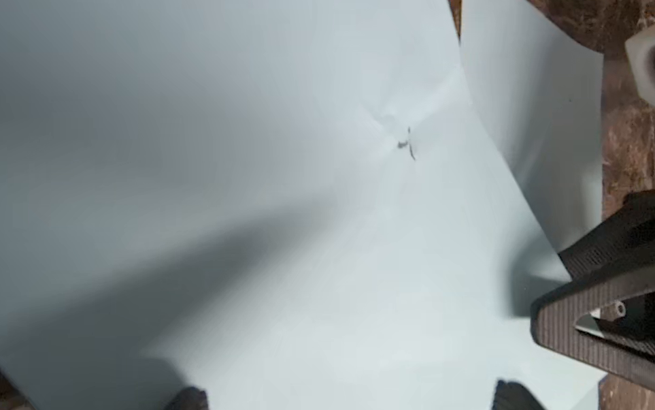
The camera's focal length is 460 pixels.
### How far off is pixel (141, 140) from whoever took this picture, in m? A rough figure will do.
0.09

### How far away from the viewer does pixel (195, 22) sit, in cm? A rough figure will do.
10

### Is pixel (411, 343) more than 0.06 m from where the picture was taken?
Yes.

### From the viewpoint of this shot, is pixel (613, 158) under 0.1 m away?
No.

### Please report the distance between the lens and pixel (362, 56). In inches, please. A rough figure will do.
5

